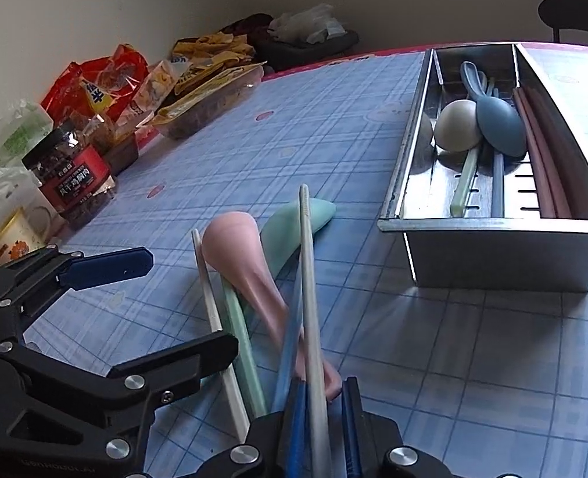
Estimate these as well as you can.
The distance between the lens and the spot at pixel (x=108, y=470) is 0.072 m.
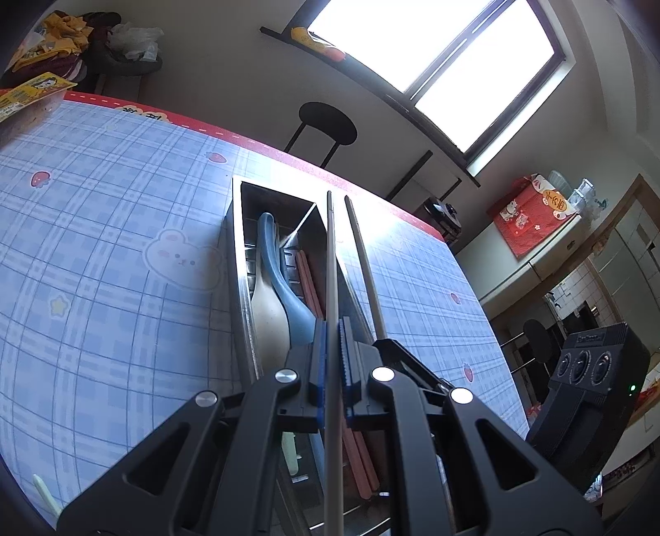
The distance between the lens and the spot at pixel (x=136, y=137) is 0.213 m.
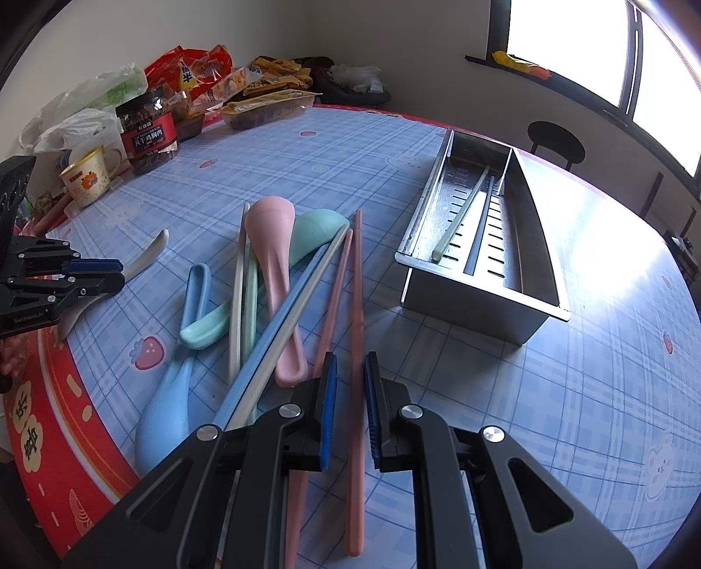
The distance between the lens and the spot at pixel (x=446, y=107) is 0.932 m.
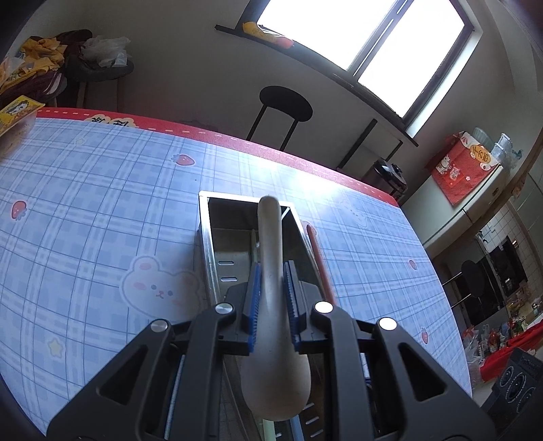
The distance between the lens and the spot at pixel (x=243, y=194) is 0.255 m.
